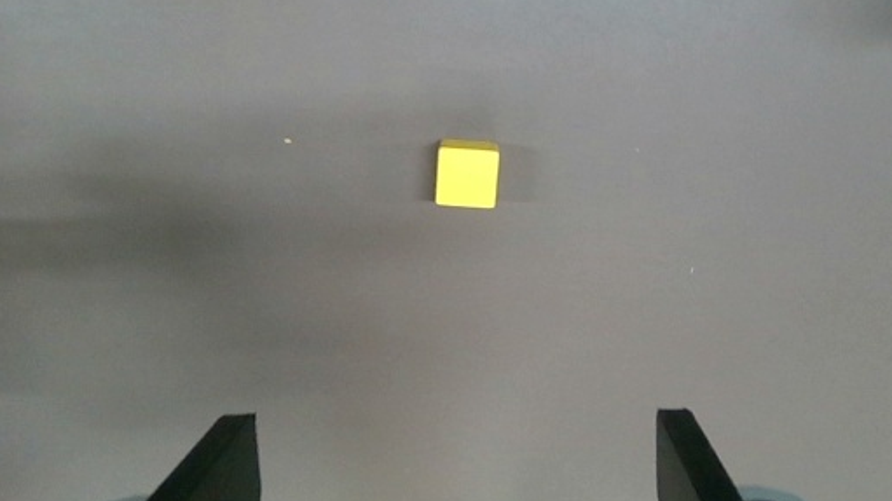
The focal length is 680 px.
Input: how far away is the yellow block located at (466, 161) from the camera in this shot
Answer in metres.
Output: About 0.557 m.
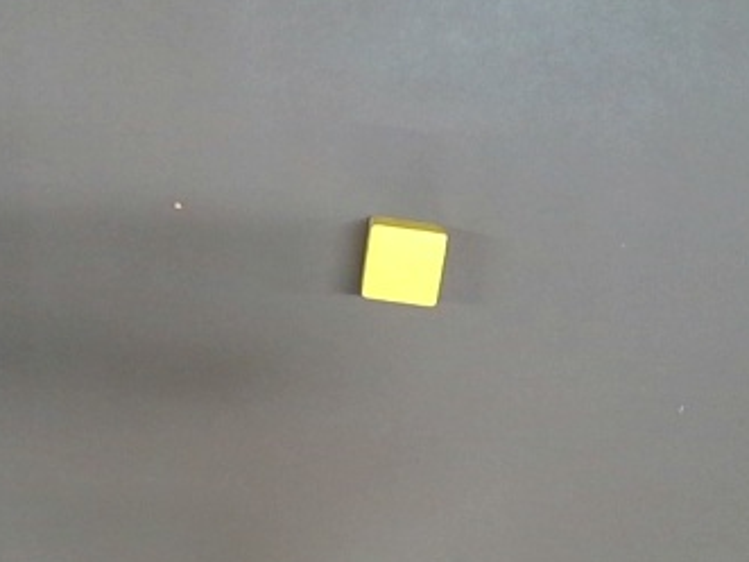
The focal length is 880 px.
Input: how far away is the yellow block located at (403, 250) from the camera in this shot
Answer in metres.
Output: About 0.571 m.
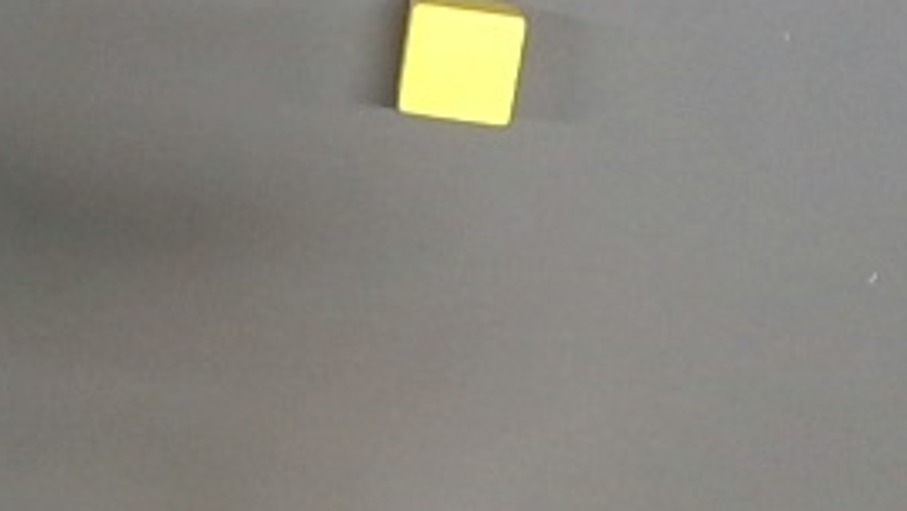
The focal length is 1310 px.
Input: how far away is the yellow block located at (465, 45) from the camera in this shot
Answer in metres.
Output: About 0.570 m.
